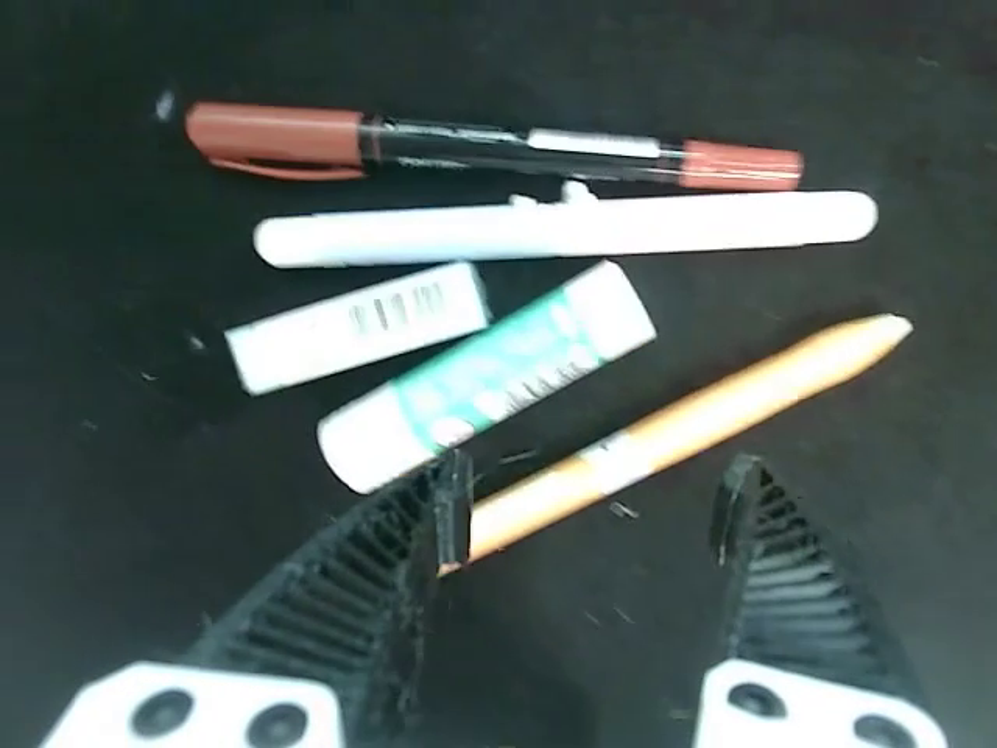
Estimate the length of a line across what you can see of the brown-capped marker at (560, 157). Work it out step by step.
True size ≈ 14.6 cm
Edges: (188, 136), (800, 171)
Apparent size = √((800 - 188)² + (171 - 136)²) = 613 px
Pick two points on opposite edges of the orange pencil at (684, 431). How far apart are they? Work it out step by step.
True size ≈ 1.4 cm
Edges: (671, 404), (696, 455)
Apparent size = √((696 - 671)² + (455 - 404)²) = 57 px
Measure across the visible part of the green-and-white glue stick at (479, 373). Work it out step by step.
True size ≈ 2.2 cm
Edges: (462, 341), (504, 419)
Apparent size = √((504 - 462)² + (419 - 341)²) = 89 px
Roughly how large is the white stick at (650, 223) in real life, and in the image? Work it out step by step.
True size ≈ 14.9 cm
Edges: (256, 240), (875, 214)
Apparent size = √((875 - 256)² + (240 - 214)²) = 620 px
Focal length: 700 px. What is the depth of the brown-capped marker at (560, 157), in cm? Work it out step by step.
Depth = focal length · true size / apparent size = 700 · 14.6 / 613 = 16.7 cm
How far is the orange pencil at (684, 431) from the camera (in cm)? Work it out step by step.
Depth = focal length · true size / apparent size = 700 · 1.4 / 57 = 17.2 cm
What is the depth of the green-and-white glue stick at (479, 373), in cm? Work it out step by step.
Depth = focal length · true size / apparent size = 700 · 2.2 / 89 = 17.3 cm
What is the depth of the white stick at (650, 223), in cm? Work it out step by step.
Depth = focal length · true size / apparent size = 700 · 14.9 / 620 = 16.8 cm
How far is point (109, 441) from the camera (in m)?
0.191
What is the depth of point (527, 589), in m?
0.191
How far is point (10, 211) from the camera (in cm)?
18.3
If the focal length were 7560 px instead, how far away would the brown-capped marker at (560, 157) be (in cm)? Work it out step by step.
Depth = focal length · true size / apparent size = 7560 · 14.6 / 613 = 180.1 cm
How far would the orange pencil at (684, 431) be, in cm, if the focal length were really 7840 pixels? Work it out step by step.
Depth = focal length · true size / apparent size = 7840 · 1.4 / 57 = 192.6 cm
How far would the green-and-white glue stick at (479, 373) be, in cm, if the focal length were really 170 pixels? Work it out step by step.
Depth = focal length · true size / apparent size = 170 · 2.2 / 89 = 4.2 cm
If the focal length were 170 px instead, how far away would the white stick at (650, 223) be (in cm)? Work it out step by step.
Depth = focal length · true size / apparent size = 170 · 14.9 / 620 = 4.1 cm
